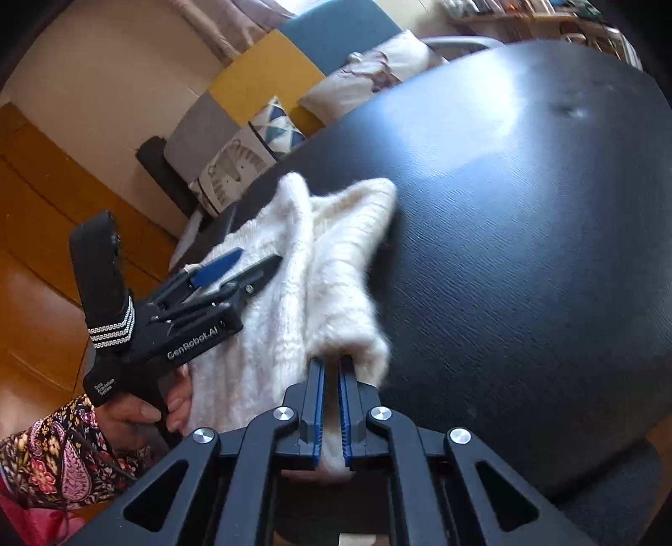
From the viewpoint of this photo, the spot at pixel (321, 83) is 0.662 meters away.
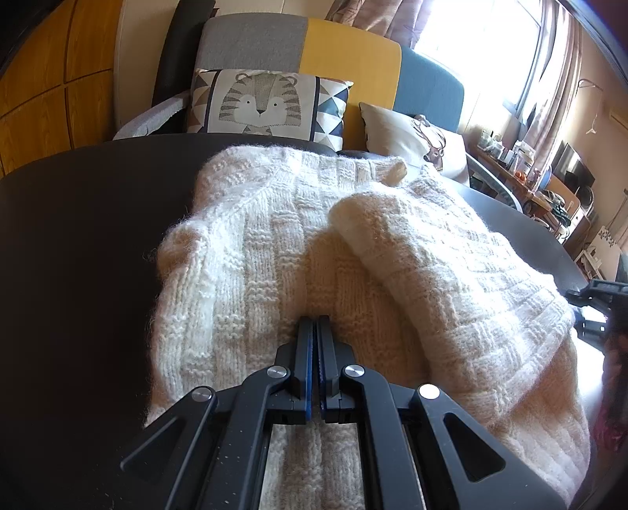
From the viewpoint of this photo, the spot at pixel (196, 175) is 0.228 meters away.
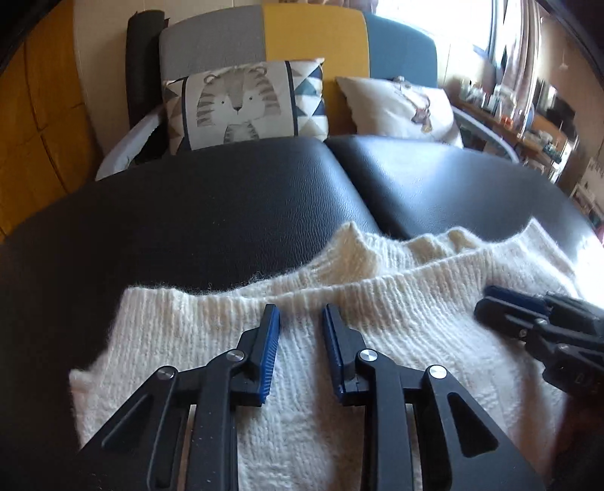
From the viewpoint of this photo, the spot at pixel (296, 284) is 0.136 meters away.
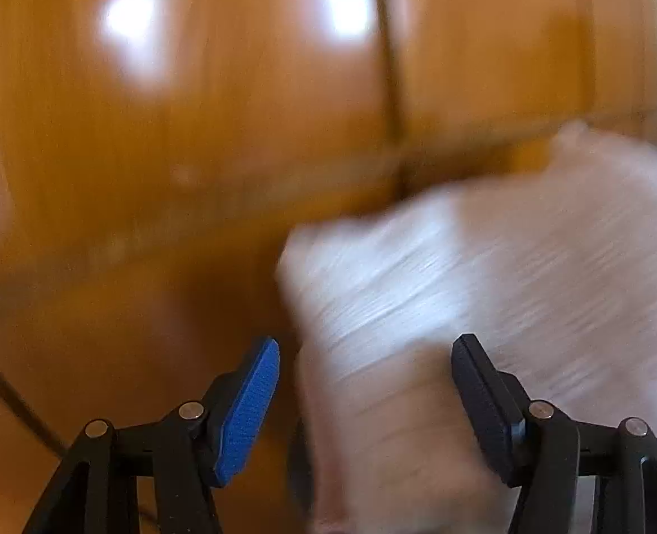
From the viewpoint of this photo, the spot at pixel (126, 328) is 0.221 meters away.
